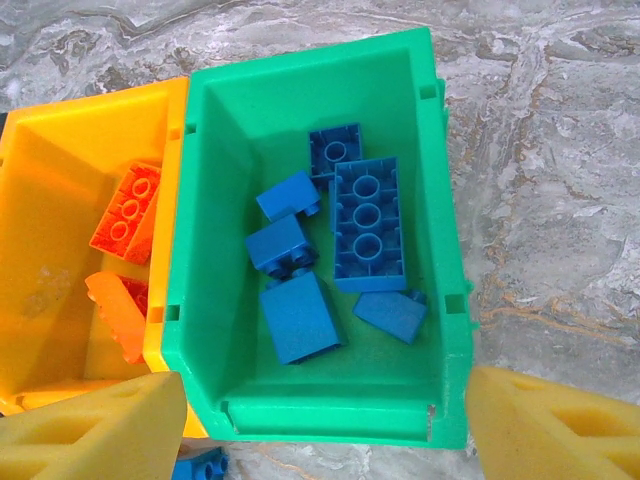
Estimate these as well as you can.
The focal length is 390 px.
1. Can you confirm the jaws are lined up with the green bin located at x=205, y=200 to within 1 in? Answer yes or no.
no
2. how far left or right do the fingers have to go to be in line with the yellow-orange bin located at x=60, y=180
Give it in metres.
For the yellow-orange bin located at x=60, y=180: 0.167 m to the left.
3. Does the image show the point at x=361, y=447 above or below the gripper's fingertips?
The point at x=361, y=447 appears below the gripper's fingertips in the image.
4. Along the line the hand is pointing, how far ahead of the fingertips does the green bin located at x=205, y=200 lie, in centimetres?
10.5 cm along the approach axis.
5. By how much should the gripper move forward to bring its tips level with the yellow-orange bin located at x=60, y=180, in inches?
Around 6.7 in to go.
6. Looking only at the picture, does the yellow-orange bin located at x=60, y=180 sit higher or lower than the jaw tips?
In the picture, the yellow-orange bin located at x=60, y=180 appears higher than the jaw tips.
